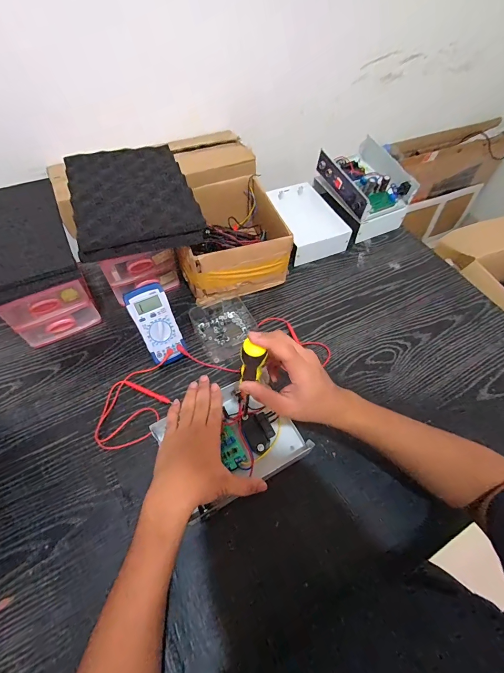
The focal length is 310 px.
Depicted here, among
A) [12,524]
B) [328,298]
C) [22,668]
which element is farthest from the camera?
[328,298]

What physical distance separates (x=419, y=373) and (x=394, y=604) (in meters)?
0.359

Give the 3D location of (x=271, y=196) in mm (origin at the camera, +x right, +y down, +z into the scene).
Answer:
(46, -334, 751)

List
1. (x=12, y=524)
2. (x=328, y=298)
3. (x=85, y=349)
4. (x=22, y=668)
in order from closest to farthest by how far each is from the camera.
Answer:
(x=22, y=668)
(x=12, y=524)
(x=85, y=349)
(x=328, y=298)

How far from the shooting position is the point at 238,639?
38.8 cm

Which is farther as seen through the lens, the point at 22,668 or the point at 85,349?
the point at 85,349

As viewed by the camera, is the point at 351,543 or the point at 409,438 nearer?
the point at 409,438

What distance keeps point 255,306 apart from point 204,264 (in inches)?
5.61

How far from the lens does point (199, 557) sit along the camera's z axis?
1.397 ft

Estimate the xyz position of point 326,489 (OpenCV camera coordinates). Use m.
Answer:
(0.116, 0.236, 0.485)

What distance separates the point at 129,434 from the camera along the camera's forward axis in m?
0.506

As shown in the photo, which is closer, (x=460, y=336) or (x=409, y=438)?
(x=409, y=438)

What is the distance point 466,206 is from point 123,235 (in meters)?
2.027

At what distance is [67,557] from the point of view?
0.426 meters

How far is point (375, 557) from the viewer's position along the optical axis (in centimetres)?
44.8

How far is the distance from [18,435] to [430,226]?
1.968 m

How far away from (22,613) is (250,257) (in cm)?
59.4

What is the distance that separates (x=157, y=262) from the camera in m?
0.601

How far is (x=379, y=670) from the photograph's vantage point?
1.235 ft

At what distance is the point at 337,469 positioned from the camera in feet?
1.638

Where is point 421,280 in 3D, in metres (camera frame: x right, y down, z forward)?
(0.384, -0.127, 0.711)

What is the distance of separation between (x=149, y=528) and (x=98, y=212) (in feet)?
1.535

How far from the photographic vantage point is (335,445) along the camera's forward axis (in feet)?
1.688
